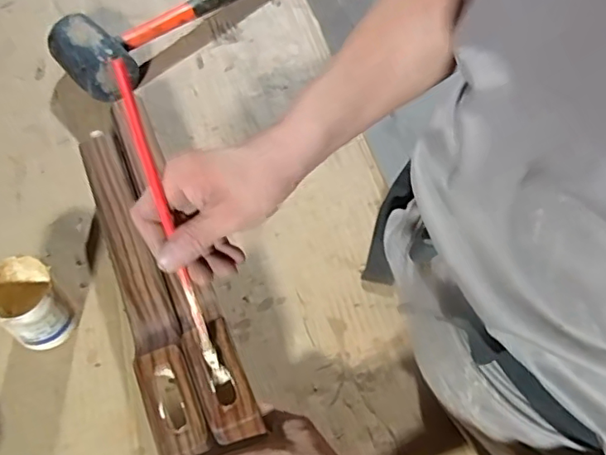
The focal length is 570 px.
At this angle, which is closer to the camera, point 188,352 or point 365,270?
point 188,352

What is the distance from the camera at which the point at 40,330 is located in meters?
0.509

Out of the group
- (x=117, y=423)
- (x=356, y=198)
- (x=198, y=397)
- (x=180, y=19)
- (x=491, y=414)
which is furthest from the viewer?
(x=180, y=19)

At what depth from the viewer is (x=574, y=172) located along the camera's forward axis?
0.918 ft

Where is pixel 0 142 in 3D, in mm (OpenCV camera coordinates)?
(-372, -105, 694)

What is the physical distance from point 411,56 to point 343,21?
1.652 metres

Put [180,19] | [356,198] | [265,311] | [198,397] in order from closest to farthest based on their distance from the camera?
[198,397] < [265,311] < [356,198] < [180,19]

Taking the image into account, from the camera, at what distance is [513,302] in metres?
0.319

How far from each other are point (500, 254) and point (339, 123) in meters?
0.157

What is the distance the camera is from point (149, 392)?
43.5cm

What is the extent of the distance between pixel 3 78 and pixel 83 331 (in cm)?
40.9

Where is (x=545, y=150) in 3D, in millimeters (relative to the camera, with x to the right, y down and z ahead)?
(124, -39, 292)

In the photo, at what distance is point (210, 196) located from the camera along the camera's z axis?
388mm

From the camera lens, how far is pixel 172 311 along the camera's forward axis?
0.497 metres

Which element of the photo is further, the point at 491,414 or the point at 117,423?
the point at 117,423

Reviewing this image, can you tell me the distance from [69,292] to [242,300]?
0.587 ft

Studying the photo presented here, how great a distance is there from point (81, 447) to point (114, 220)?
0.210m

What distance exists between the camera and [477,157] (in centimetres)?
33.9

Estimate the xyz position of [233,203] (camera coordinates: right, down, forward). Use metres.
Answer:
(-0.047, -0.016, 0.388)

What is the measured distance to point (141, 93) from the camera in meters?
0.735

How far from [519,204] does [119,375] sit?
0.390 meters

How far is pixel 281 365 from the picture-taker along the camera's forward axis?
534 mm

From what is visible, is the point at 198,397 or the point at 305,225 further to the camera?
the point at 305,225
